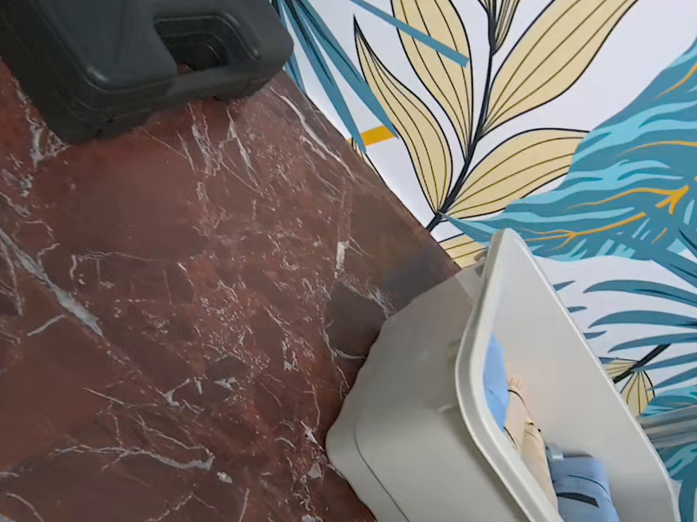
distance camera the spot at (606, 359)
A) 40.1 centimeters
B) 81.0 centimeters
B)
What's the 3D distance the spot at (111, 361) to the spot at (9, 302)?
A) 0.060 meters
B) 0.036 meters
A)
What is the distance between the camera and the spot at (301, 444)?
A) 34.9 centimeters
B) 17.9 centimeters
A)
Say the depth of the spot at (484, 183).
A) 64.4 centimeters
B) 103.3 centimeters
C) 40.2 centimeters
A)
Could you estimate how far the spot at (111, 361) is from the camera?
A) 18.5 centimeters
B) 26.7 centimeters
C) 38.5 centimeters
B)
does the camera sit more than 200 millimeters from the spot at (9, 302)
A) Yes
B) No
A)
